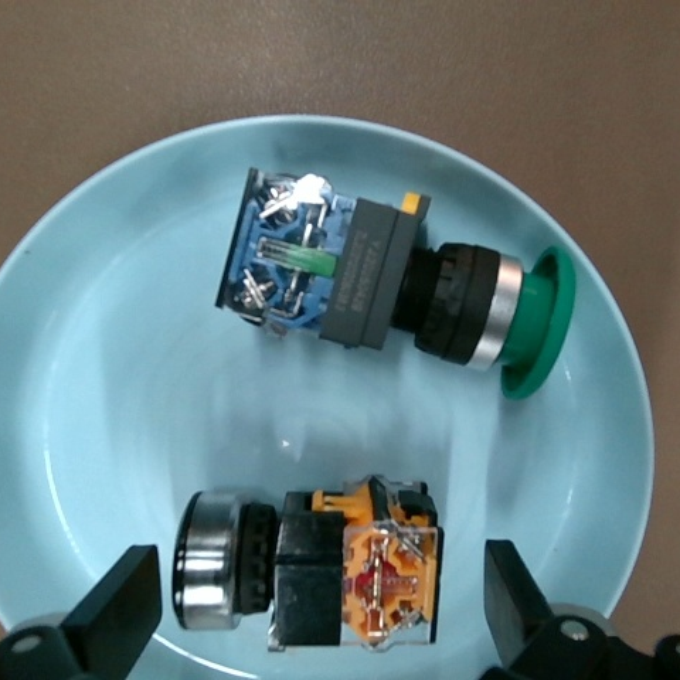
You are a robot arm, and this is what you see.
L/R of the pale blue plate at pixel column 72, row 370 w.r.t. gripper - left
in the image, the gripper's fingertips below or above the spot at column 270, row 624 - above
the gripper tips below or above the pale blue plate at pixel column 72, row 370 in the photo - below
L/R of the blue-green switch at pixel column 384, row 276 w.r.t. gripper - right
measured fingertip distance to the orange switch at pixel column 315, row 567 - 2.9 cm
